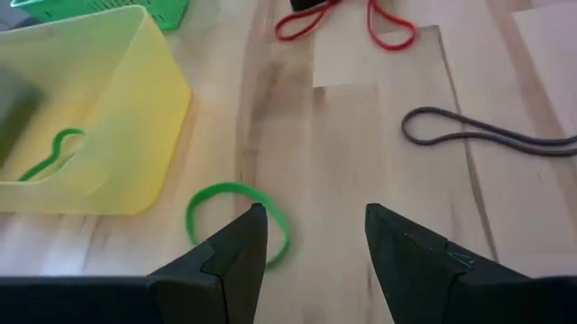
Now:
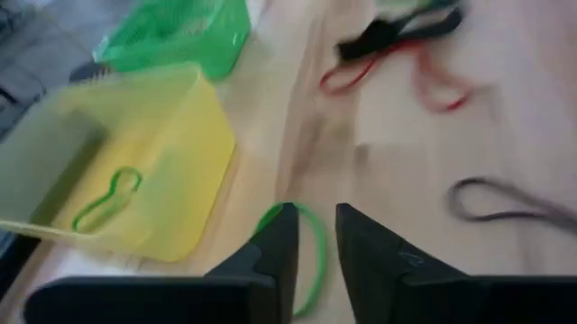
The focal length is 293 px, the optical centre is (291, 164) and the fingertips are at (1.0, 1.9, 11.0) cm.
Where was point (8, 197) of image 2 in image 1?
out of view
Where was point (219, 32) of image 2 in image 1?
out of view
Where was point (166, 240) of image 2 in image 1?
[123, 189]
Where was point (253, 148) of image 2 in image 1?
[210, 98]
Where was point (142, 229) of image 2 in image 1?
[93, 178]
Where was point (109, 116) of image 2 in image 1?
[42, 73]
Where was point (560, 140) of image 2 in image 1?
[493, 70]
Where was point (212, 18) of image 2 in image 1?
out of view
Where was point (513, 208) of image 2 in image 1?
[455, 130]
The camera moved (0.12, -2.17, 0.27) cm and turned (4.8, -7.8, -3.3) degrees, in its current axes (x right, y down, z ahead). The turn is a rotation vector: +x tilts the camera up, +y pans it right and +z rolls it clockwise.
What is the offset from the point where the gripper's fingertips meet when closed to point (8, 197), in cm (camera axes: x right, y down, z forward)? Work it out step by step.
Match in image 1: out of view, so can't triangulate
Estimated depth ≈ 23.4 cm
Right of the camera ≈ -22.9 cm
Down from the camera ≈ 2.7 cm
Offset = (right, down, depth) − fingertips = (-22.9, 2.7, 23.4) − (1.0, 1.9, 11.0) = (-23.9, 0.8, 12.4) cm
Between the fingers? no
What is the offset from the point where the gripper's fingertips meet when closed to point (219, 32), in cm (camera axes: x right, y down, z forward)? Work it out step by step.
Match in image 1: out of view, so can't triangulate
Estimated depth ≈ 27.3 cm
Right of the camera = (x − centre x) × depth / focal length = (219 − 291) × 27.3 / 293 = -6.7 cm
Down from the camera = (y − centre y) × depth / focal length = (32 − 164) × 27.3 / 293 = -12.3 cm
Offset = (right, down, depth) − fingertips = (-6.7, -12.3, 27.3) − (1.0, 1.9, 11.0) = (-7.7, -14.2, 16.3) cm
Between the fingers? no
